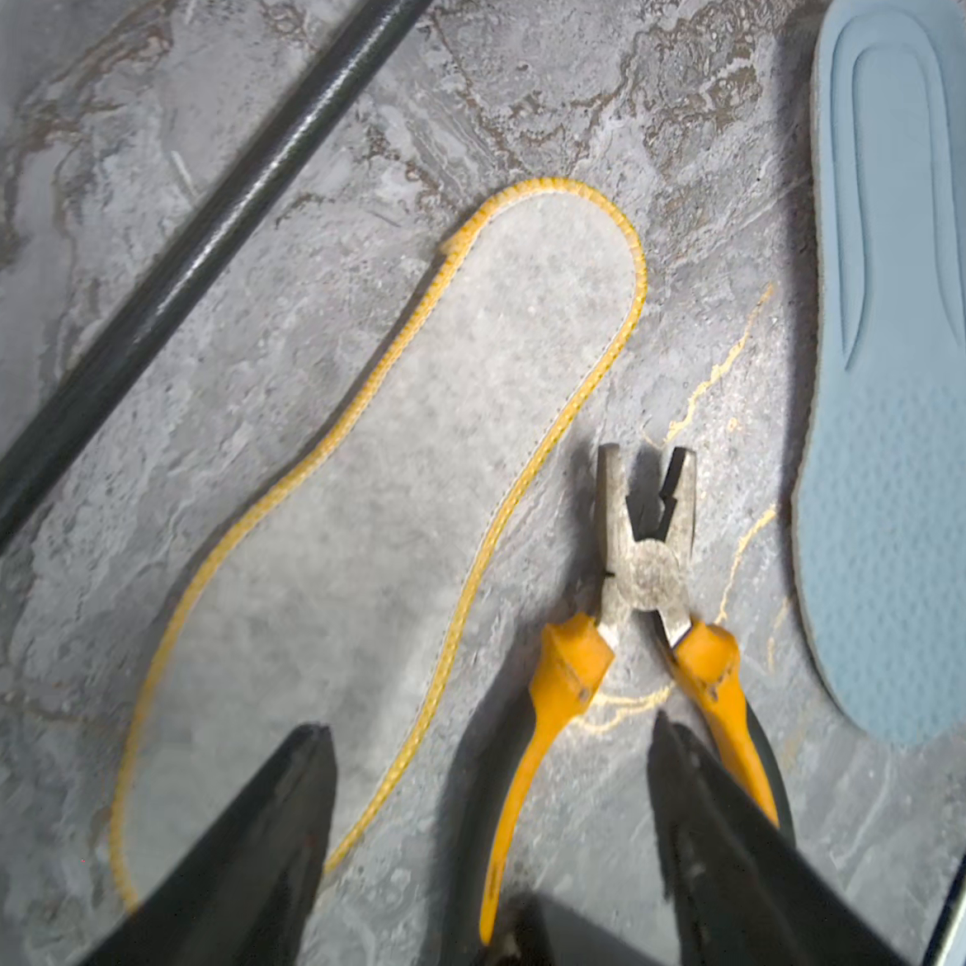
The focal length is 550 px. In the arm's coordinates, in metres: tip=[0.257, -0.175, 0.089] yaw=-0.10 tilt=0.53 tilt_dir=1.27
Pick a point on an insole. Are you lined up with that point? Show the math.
Insole: at (906, 503)
Going straight down, the gripper lands at: (467, 628)
Error right in the picture ≈ 0.154 m
Error up in the picture ≈ 0.035 m
Picture right, in the arm's axes = (cos(yaw), sin(yaw)) = (cos(-0.10), sin(-0.10)) = (0.995, -0.100)
Picture up, in the arm's axes = (-sin(yaw), cos(yaw)) = (0.100, 0.995)
Move = error right * picture right + error up * picture up = 0.154 * (0.995, -0.100) + 0.035 * (0.100, 0.995) = (0.157, 0.019) m
Goal = tip + move = (0.257, -0.175) + (0.157, 0.019) = (0.414, -0.156) m
Length of the move = sqrt(0.157^2 + 0.019^2) = 0.158 m
Lined up (within 0.02 m)? 0.158 >= 0.02, so no
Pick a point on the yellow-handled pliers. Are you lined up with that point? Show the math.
Yellow-handled pliers: at (647, 565)
Going straight down, the gripper lands at: (467, 628)
Error right in the picture ≈ 0.053 m
Error up in the picture ≈ 0.019 m
Picture right, in the arm's axes = (cos(yaw), sin(yaw)) = (cos(-0.10), sin(-0.10)) = (0.995, -0.100)
Picture up, in the arm's axes = (-sin(yaw), cos(yaw)) = (0.100, 0.995)
Move = error right * picture right + error up * picture up = 0.053 * (0.995, -0.100) + 0.019 * (0.100, 0.995) = (0.055, 0.014) m
Goal = tip + move = (0.257, -0.175) + (0.055, 0.014) = (0.312, -0.161) m
Length of the move = sqrt(0.055^2 + 0.014^2) = 0.057 m
Lined up (within 0.02 m)? 0.057 >= 0.02, so no
